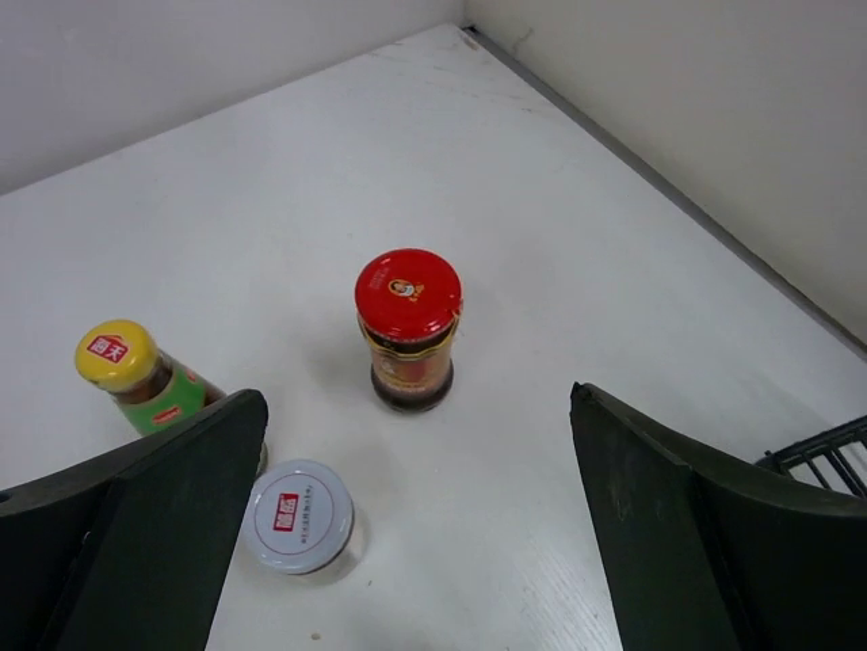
**The yellow-capped sauce bottle at pixel column 155, row 389 is on the left or the right of the end effector?
(1) left (2) right**
(1)

**How far are the gripper fingertips from the red-lidded jar at pixel column 408, row 290?
(1) 18 cm (2) 34 cm**
(1)

**The yellow-capped sauce bottle at pixel column 155, row 389: still ahead of the fingertips after they advance 3.8 cm in the direction they face?
(1) Yes (2) No**
(1)

